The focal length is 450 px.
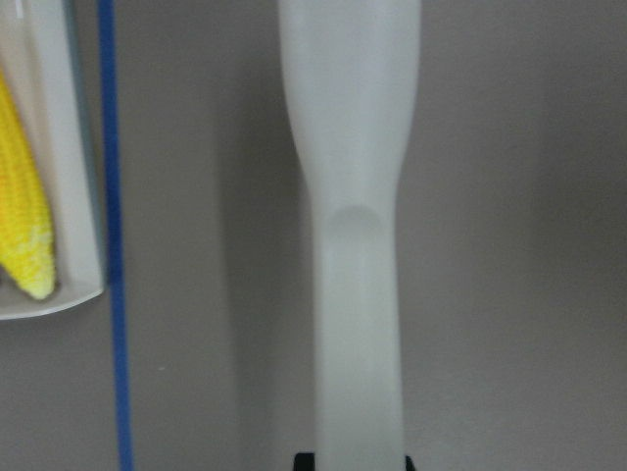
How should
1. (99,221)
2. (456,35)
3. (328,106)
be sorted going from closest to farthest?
(328,106) < (456,35) < (99,221)

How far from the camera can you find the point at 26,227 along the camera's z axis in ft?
0.922

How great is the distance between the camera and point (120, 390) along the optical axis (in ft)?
1.051

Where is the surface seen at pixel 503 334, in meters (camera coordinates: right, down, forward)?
(0.129, 0.068, 0.310)

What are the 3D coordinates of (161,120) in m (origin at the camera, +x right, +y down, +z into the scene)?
(-0.099, -0.073, 0.291)

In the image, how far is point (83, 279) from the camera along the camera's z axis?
30.3cm

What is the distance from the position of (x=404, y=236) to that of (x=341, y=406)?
0.576 ft

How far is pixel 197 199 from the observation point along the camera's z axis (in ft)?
0.979

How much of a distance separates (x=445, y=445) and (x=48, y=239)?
12.02 inches

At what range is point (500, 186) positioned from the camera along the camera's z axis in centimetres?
29.4

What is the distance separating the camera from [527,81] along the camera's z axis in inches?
11.17

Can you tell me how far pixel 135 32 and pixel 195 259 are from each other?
148mm

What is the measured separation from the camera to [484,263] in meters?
0.302

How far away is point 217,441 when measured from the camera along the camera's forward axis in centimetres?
32.5

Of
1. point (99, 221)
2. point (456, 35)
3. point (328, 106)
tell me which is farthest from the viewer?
point (99, 221)

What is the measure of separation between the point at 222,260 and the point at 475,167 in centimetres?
17.7

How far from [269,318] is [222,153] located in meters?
0.115

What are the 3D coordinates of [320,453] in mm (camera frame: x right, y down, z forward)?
(2, 69, 142)

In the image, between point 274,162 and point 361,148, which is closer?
point 361,148

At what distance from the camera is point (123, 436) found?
32.5 cm

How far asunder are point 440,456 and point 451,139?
0.222m

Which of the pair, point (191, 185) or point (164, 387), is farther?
point (164, 387)

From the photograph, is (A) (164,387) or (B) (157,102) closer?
(B) (157,102)
